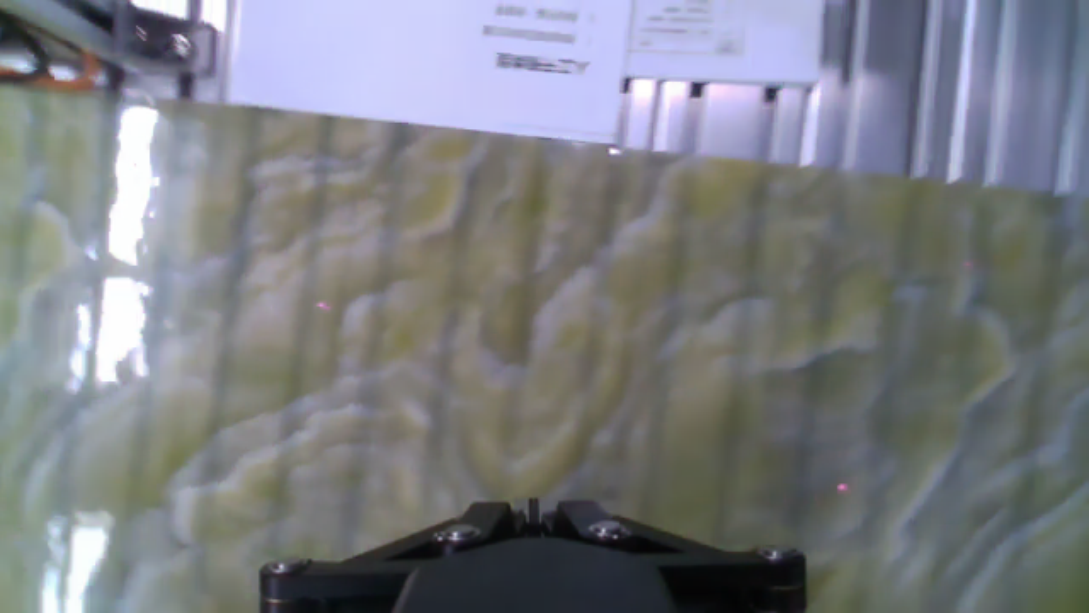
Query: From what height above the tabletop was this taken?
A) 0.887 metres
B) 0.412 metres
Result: B) 0.412 metres
